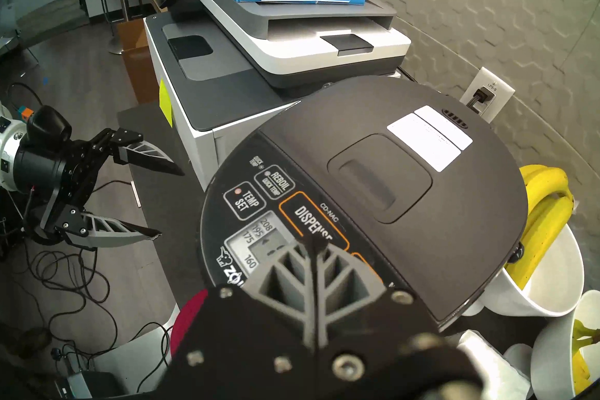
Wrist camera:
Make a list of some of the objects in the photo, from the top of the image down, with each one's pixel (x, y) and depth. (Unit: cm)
- cardboard box: [136, 55], 150.9 cm
- black power plug: [483, 95], 40.7 cm
- yellow sticky note: [165, 105], 46.3 cm
- yellow banana: [526, 171], 34.2 cm
- yellow banana: [542, 183], 31.1 cm
- yellow banana: [545, 204], 32.3 cm
- yellow banana: [543, 231], 29.1 cm
- white bowl: [476, 307], 44.0 cm
- white bowl: [519, 355], 38.0 cm

